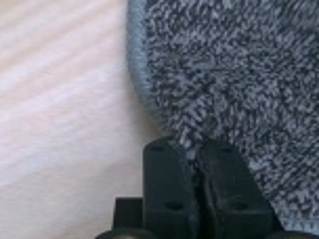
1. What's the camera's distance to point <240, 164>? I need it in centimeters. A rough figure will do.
9 cm
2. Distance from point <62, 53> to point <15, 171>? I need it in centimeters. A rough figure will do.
4 cm
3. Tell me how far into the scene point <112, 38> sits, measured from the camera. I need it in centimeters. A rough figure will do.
14 cm
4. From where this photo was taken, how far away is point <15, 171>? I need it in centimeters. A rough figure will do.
12 cm
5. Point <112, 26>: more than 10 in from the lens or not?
No
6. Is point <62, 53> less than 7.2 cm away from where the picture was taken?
No
